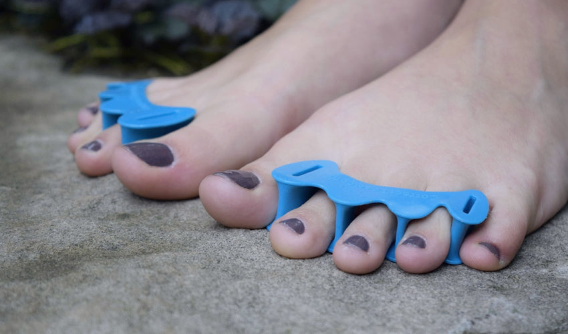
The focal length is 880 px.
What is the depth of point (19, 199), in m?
0.329
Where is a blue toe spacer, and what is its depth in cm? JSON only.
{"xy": [367, 194], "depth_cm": 29.7}
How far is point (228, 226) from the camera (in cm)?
30.6
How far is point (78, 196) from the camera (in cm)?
33.4
